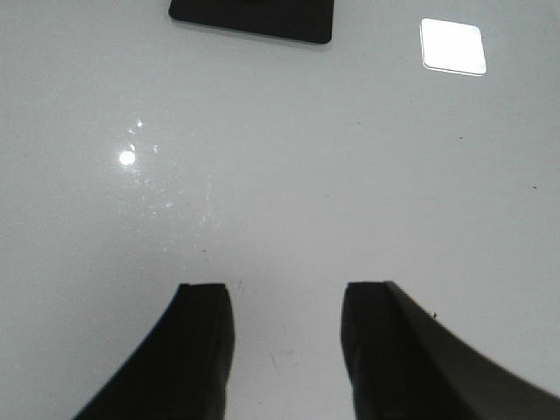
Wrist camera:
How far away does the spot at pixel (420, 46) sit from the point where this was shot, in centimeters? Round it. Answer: 46 cm
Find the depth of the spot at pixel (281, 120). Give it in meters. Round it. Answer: 0.39 m
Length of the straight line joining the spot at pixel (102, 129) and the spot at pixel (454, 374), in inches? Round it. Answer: 14 in
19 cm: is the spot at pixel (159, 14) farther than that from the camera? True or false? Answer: True
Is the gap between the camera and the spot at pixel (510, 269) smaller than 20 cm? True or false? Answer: False
